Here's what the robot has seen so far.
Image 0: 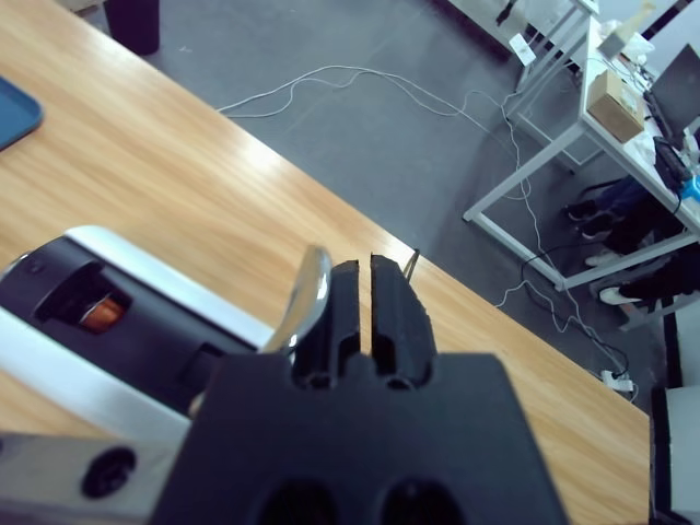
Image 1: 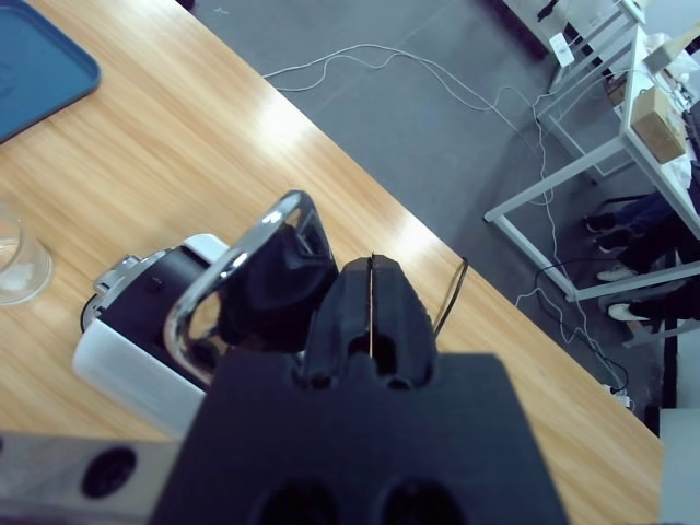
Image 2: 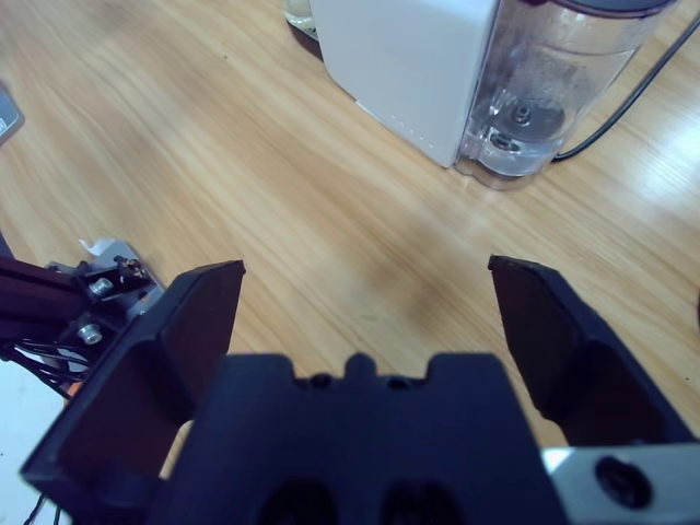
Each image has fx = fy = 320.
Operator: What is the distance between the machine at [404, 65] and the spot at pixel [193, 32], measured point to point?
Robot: 317 millimetres
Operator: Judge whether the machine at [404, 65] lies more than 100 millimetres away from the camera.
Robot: yes
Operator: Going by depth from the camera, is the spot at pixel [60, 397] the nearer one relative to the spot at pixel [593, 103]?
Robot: no
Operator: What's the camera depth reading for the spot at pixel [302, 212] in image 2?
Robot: 313 millimetres
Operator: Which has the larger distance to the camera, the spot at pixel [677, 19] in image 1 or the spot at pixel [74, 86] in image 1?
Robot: the spot at pixel [677, 19] in image 1
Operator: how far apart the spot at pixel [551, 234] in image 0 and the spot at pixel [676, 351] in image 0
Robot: 1155 millimetres
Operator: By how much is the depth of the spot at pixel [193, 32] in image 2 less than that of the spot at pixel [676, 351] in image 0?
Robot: 1726 millimetres
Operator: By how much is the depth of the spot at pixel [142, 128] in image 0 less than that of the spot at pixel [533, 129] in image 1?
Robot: 1940 millimetres
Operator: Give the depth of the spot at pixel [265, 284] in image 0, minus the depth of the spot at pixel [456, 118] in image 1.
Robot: -1557 millimetres
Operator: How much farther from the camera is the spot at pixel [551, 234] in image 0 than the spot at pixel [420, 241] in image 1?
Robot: 1615 millimetres
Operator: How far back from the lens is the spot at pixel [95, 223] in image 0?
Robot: 387 millimetres
